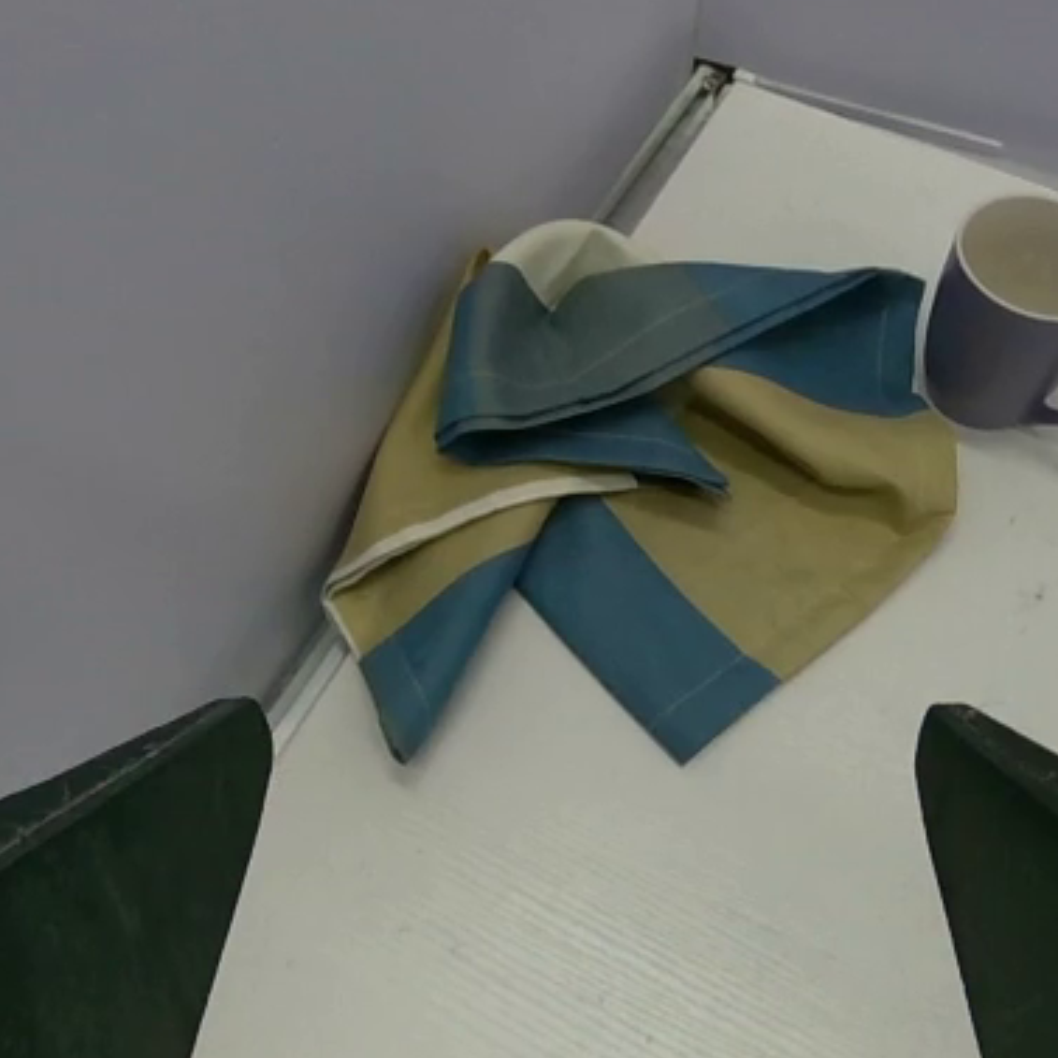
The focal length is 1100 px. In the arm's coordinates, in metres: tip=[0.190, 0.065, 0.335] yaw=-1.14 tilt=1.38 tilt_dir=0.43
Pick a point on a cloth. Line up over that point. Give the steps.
Cloth: pixel (691, 458)
Where the gripper would land: (597, 1026)
Offset right in the picture ≈ 0.039 m
Offset up in the picture ≈ 0.254 m
Picture right, in the arm's axes = (cos(yaw), sin(yaw)) = (cos(-1.14), sin(-1.14)) = (0.418, -0.909)
Picture up, in the arm's axes = (-sin(yaw), cos(yaw)) = (0.909, 0.418)
Move = offset right * picture right + offset up * picture up = 0.039 * (0.418, -0.909) + 0.254 * (0.909, 0.418) = (0.247, 0.071) m
Goal = tip + move = (0.190, 0.065) + (0.247, 0.071) = (0.437, 0.136) m
Length of the move = sqrt(0.247^2 + 0.071^2) = 0.257 m
Lined up before the move (within 0.02 m)? 0.257 >= 0.02, so no
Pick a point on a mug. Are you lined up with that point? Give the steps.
Mug: pixel (1034, 270)
Where the gripper would land: (597, 1026)
Offset right in the picture ≈ 0.197 m
Offset up in the picture ≈ 0.324 m
Picture right, in the arm's axes = (cos(yaw), sin(yaw)) = (cos(-1.14), sin(-1.14)) = (0.418, -0.909)
Picture up, in the arm's axes = (-sin(yaw), cos(yaw)) = (0.909, 0.418)
Move = offset right * picture right + offset up * picture up = 0.197 * (0.418, -0.909) + 0.324 * (0.909, 0.418) = (0.377, -0.044) m
Goal = tip + move = (0.190, 0.065) + (0.377, -0.044) = (0.567, 0.021) m
Length of the move = sqrt(0.377^2 + (-0.044)^2) = 0.380 m
Lined up (within 0.02 m)? 0.380 >= 0.02, so no
